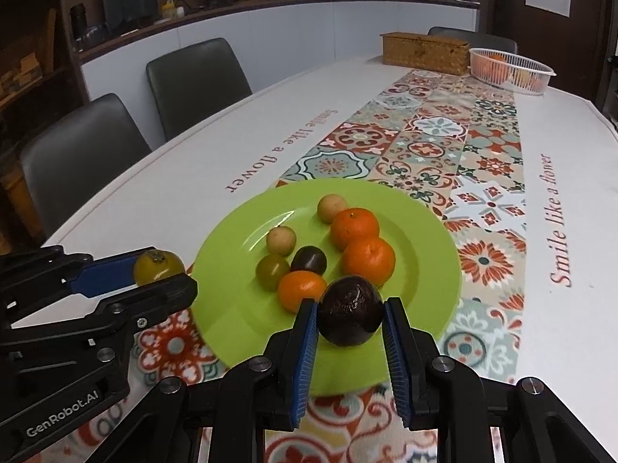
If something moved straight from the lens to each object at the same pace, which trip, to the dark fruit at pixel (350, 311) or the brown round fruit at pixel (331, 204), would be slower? the brown round fruit
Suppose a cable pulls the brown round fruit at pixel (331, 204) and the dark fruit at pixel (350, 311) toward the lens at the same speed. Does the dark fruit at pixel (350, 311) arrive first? yes
